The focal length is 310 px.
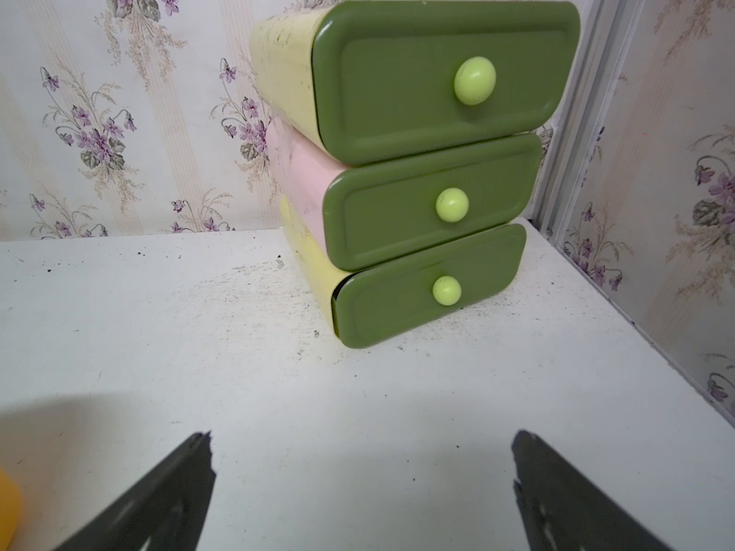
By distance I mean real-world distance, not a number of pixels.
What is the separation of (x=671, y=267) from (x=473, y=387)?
255mm

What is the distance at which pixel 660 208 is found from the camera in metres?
0.334

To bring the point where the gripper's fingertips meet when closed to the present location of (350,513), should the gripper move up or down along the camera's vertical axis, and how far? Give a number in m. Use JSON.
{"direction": "down", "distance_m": 0.079}

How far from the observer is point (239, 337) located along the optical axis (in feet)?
0.945

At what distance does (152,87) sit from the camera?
0.404m

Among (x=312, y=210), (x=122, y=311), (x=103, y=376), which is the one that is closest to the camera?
(x=312, y=210)

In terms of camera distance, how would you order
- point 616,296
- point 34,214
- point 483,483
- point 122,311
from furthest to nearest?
point 34,214
point 616,296
point 122,311
point 483,483

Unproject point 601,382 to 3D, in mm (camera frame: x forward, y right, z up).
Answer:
(246, 180, -77)

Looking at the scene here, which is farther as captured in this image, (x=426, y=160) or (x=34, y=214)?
(x=34, y=214)

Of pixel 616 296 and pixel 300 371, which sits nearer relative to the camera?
pixel 300 371

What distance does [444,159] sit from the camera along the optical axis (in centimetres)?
22.4

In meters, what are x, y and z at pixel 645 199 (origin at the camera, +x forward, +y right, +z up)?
(0.351, 0.305, 0.078)

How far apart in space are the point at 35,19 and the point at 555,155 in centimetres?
70.6

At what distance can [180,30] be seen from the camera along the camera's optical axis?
14.76 inches

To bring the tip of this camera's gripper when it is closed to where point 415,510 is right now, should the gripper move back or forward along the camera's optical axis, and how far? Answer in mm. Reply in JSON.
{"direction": "forward", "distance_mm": 86}

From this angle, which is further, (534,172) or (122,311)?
(122,311)

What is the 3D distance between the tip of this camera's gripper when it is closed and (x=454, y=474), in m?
0.133

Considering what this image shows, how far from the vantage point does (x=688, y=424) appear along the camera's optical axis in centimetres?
22.0

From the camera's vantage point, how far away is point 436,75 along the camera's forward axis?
7.37 inches

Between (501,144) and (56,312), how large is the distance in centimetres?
46.6

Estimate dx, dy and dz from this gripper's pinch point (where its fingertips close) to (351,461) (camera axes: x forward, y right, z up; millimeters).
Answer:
(106, -8, -63)

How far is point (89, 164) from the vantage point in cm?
44.6

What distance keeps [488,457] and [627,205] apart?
33.9 cm

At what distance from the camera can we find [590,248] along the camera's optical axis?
433 millimetres

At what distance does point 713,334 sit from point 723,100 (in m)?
0.192

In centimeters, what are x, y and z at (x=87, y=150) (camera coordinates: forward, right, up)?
(43.6, -41.1, 17.1)

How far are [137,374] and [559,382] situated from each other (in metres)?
0.346
